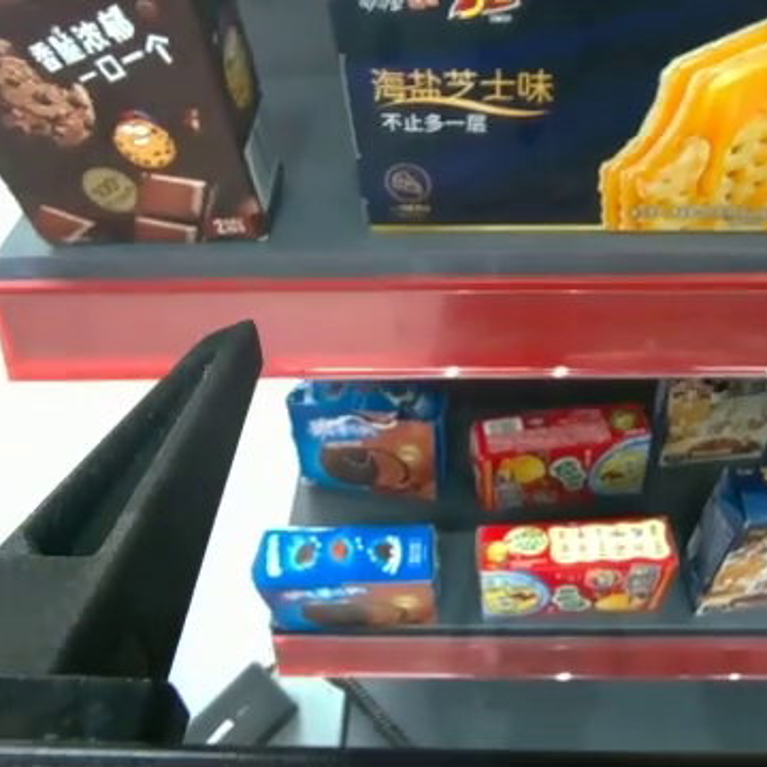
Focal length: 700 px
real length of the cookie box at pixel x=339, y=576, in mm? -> It measures roughly 130 mm.
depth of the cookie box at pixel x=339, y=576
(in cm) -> The depth is 49.4 cm.
